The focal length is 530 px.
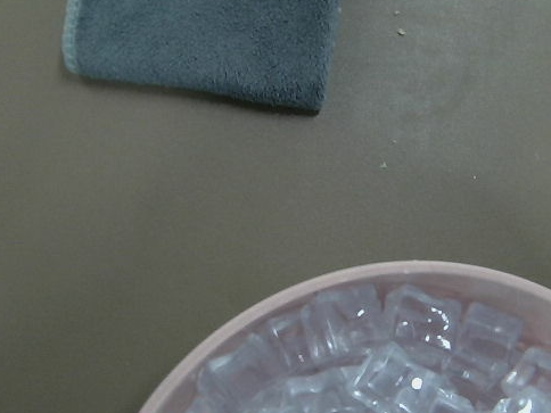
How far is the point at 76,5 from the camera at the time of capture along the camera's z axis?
0.25 meters

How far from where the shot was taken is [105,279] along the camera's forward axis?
0.827 feet

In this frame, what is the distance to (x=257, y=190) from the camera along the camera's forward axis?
0.850ft

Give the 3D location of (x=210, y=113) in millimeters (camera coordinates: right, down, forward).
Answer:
(-32, -46, 262)

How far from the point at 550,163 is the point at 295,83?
138 mm

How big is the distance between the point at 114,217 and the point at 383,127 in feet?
0.46

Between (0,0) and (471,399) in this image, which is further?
(0,0)

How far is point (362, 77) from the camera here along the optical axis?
0.27 meters

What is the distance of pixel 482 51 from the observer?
27.1 cm

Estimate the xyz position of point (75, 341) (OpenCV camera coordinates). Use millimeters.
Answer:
(-93, 64, 249)

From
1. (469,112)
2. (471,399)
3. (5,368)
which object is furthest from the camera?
(469,112)

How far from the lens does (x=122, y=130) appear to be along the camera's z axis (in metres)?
0.26

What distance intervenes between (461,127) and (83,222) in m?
0.19

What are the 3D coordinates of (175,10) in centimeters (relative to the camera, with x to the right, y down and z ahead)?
(-4.7, -9.2, 25.5)

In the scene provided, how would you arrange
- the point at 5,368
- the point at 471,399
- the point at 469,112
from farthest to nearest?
the point at 469,112 > the point at 5,368 > the point at 471,399

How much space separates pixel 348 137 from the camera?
264mm

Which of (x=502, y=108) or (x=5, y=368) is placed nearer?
(x=5, y=368)

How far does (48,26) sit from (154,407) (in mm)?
198

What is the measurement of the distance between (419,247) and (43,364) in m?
0.19

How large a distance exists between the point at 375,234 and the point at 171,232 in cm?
10.0

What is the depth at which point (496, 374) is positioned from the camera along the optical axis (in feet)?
0.62

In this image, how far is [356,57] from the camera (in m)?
0.27

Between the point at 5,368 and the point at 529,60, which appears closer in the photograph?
the point at 5,368
